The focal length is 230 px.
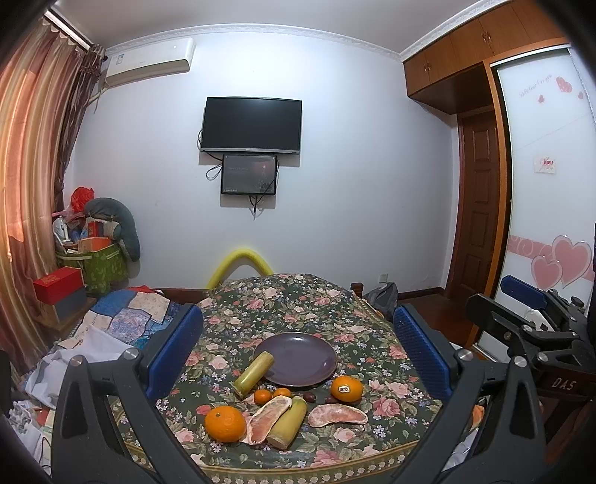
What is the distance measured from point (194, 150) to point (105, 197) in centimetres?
89.1

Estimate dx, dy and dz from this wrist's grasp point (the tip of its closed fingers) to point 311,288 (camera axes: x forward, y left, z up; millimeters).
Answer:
(807, -53, -167)

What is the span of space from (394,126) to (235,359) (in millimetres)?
2115

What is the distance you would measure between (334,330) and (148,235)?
1.607 m

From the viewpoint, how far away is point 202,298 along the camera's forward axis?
1063mm

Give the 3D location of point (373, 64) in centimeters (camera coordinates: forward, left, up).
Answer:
(161.7, -71.2, 167.3)

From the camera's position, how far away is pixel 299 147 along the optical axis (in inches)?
62.85

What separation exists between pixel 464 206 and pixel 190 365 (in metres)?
2.523

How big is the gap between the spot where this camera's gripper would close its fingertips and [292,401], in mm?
318

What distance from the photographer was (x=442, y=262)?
2.197 m

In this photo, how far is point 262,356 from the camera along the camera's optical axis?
1.392 ft

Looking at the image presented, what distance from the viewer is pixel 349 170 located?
1775mm

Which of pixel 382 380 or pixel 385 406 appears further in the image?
pixel 382 380

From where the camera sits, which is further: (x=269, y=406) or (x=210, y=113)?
(x=210, y=113)

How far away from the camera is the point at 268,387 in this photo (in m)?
0.392

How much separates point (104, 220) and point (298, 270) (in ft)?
5.337

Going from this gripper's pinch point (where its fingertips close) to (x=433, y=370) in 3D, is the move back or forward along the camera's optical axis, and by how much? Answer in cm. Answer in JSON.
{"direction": "back", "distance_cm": 6.3}

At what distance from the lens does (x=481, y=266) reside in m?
1.649

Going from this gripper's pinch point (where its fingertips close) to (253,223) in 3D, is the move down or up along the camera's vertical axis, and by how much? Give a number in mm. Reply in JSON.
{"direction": "up", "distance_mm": 162}

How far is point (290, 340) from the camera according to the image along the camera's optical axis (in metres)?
0.557

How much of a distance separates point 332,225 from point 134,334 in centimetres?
155.8

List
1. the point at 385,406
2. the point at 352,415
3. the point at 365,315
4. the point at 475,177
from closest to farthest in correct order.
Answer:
the point at 352,415 < the point at 385,406 < the point at 365,315 < the point at 475,177

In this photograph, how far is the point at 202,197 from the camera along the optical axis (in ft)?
5.205

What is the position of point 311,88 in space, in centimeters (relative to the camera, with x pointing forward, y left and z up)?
(157.7, -10.7, 124.4)

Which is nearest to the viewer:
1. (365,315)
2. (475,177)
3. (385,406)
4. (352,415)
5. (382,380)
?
(352,415)

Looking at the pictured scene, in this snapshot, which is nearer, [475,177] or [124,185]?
[124,185]

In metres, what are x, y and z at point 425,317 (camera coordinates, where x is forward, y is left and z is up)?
(1.787, -1.165, -0.709)
